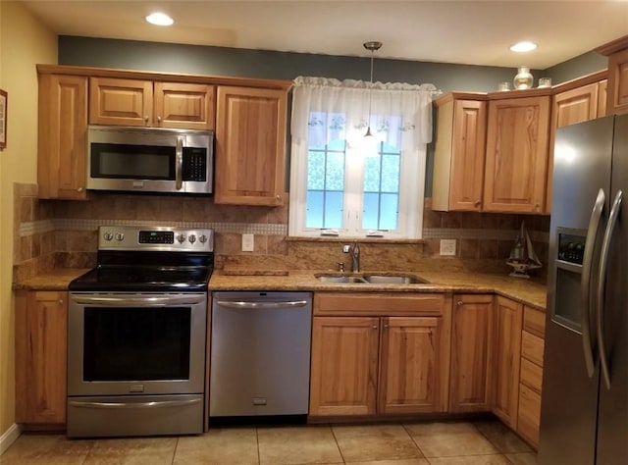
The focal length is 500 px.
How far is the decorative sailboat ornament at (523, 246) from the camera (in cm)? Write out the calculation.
Opposite edges: (521, 222), (540, 268)
Physical size ≈ 35.5 cm
Apparent size = √((540 − 521)² + (268 − 222)²) = 50 px
Distance from the camera = focal length × physical size ÷ apparent size = 500 × 35.5 ÷ 50 = 355.0 cm
